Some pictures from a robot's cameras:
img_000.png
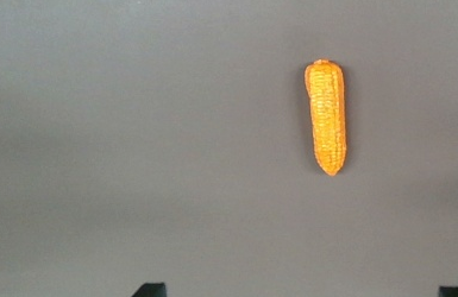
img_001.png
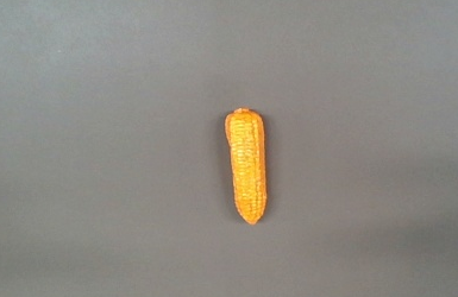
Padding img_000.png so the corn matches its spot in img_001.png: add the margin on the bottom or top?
Top
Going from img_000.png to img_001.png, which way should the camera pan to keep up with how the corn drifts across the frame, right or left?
Left
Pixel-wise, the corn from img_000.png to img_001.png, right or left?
Left
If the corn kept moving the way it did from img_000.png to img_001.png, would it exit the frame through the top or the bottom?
The bottom
